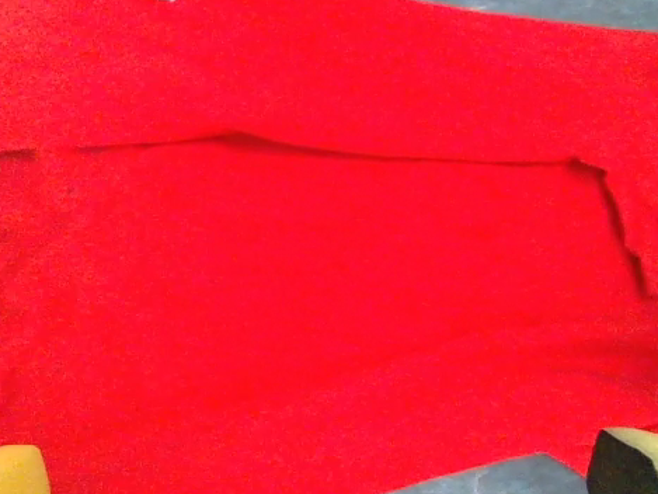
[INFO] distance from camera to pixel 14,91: 28.8 cm
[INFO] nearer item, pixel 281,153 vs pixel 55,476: Pixel 55,476
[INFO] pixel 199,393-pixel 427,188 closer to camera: Pixel 199,393
